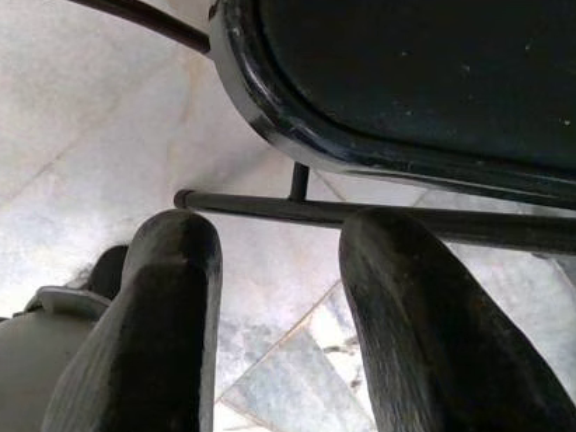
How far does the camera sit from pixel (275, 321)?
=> 63.9 centimetres
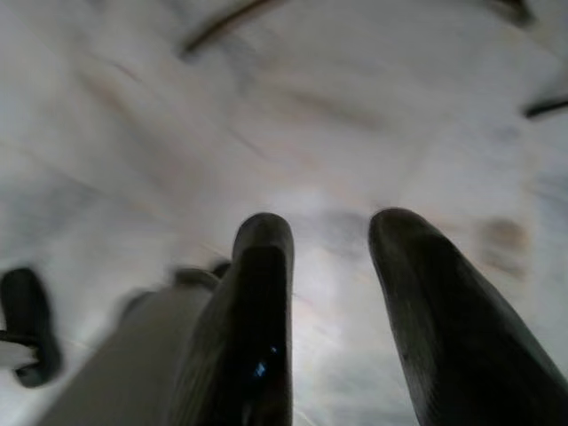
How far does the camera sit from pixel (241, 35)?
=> 61.1 centimetres
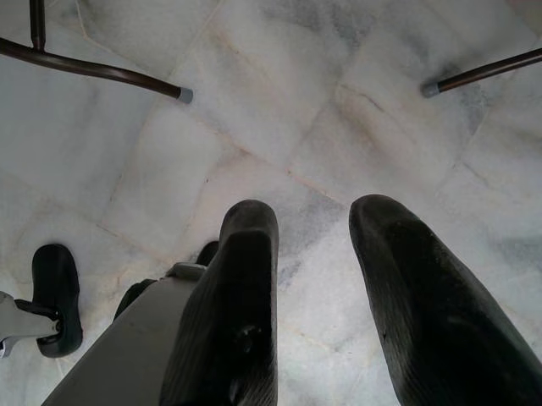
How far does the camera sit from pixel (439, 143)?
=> 66.5 centimetres
